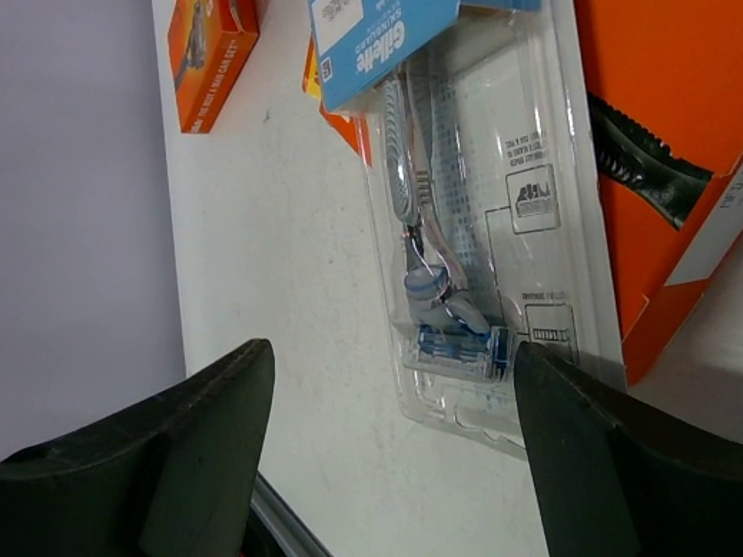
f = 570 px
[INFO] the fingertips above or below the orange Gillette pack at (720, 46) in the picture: Below
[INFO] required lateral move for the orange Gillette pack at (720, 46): Right
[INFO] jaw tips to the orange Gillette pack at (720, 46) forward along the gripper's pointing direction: 16 mm
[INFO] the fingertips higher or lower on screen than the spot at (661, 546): Higher
